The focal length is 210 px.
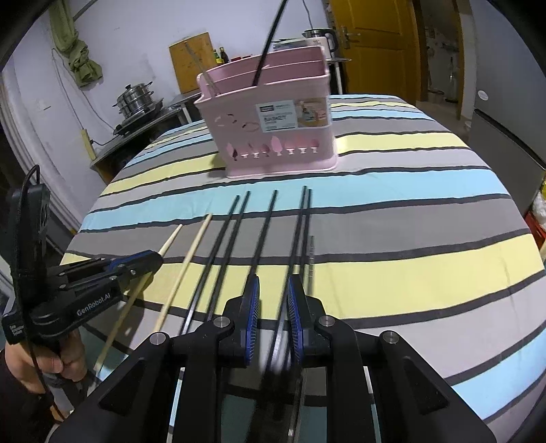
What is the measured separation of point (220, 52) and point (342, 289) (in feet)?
5.553

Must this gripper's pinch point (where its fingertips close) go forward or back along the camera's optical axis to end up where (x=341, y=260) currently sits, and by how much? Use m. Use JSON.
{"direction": "forward", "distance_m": 0.023}

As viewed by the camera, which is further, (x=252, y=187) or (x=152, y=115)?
(x=152, y=115)

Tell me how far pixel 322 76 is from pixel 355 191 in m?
0.116

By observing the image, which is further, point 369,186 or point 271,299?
point 369,186

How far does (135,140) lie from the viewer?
3.720 feet

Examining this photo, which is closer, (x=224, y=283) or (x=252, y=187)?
(x=224, y=283)

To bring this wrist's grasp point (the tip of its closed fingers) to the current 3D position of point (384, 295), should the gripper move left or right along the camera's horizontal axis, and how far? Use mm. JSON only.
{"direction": "right", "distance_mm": 77}

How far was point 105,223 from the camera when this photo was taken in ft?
0.941

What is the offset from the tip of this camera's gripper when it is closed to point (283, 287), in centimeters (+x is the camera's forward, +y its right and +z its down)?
(2.2, 0.7, 0.7)

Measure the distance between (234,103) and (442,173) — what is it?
24.1 centimetres

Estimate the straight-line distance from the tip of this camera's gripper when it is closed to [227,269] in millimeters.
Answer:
57

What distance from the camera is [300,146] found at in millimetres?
217

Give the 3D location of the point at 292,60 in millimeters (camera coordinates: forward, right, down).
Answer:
(204, 27, -215)

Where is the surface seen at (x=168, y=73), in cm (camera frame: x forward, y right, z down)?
(111.7, -77.5, -117.3)

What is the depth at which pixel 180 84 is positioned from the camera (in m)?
1.186

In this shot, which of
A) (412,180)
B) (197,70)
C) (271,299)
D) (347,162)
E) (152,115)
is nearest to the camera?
(271,299)

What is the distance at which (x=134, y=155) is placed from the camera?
1.192 metres

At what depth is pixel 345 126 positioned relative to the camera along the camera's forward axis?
0.943ft

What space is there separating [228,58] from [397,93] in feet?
4.696

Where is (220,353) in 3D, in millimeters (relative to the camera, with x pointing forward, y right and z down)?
(62, -18, 43)

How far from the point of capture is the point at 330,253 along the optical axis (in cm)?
15.9

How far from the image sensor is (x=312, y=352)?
0.212 feet

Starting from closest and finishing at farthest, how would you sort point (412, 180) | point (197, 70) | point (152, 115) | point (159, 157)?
point (412, 180) < point (159, 157) < point (152, 115) < point (197, 70)

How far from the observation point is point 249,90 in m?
0.171

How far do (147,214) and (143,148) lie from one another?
129.9cm

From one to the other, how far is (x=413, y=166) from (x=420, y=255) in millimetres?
121
